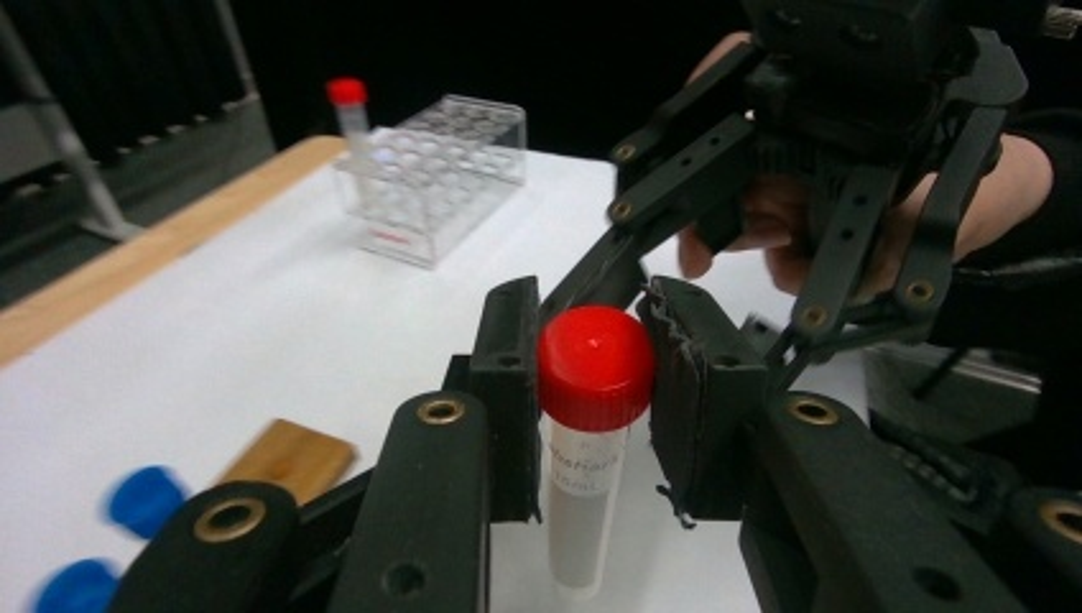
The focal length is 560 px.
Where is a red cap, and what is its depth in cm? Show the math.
Location: (595, 351)
Endpoints: (595, 307), (595, 430)
Span in pixels = 430 − 307 = 123 px
Actual span ≈ 2.0 cm
Distance from the camera = focal length × actual span / span in pixels = 560 × 2.0 / 123 = 9.1 cm
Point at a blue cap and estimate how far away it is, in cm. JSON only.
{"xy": [149, 496], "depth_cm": 14.0}
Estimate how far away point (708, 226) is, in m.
0.20
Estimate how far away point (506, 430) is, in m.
0.08
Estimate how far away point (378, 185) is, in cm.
43.1
